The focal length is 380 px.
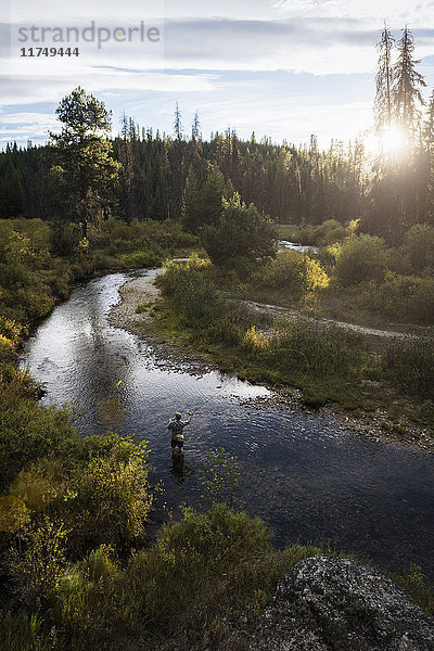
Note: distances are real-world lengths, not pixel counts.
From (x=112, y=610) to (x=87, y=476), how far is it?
3421 millimetres

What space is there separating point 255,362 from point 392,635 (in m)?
13.5

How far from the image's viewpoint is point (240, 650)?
5340 millimetres

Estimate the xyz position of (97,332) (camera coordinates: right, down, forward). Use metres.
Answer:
(-7.23, 0.43, 23.11)

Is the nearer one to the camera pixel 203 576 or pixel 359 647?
pixel 359 647

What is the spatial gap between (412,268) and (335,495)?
77.5ft

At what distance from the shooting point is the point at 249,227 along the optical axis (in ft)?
102

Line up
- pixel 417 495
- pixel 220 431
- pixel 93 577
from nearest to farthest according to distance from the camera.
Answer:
1. pixel 93 577
2. pixel 417 495
3. pixel 220 431

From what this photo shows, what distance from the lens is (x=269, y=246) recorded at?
32.4m

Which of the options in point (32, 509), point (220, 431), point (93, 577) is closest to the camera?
point (93, 577)

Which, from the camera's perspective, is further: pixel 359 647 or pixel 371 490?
pixel 371 490

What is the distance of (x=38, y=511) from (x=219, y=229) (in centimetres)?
2662

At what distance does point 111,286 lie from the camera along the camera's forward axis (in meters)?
34.9

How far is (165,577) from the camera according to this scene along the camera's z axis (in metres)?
6.56

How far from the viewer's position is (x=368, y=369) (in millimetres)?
16641

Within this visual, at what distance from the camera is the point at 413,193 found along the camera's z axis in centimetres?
3428

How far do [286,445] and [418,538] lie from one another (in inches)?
176

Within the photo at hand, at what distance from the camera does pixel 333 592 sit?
235 inches

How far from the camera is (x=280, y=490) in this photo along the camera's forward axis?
1023cm

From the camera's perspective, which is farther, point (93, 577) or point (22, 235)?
point (22, 235)

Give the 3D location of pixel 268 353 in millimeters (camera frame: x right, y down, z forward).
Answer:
(2533, 1360, 18828)

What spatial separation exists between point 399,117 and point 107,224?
137ft

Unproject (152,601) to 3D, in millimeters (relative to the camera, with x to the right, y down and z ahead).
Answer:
(-1011, 4324, 6000)
